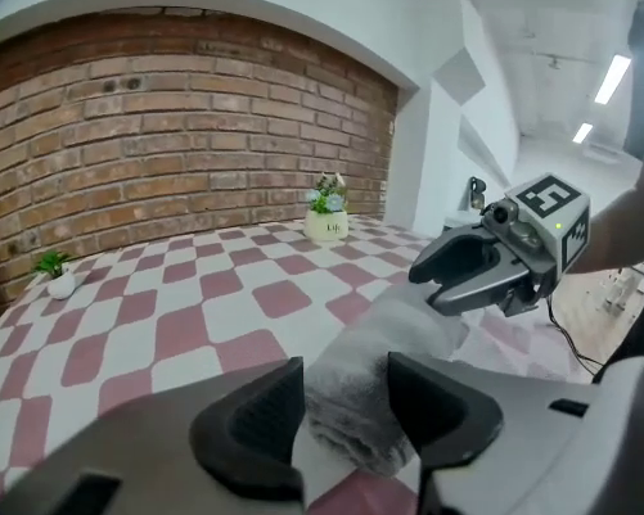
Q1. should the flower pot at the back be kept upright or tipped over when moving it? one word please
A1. upright

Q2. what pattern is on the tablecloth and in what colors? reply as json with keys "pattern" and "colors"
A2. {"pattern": "checkered", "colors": ["pink", "white"]}

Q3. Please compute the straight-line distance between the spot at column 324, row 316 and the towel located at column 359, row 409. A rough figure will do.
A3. 159 millimeters

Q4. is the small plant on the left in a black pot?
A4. no, the pot is white

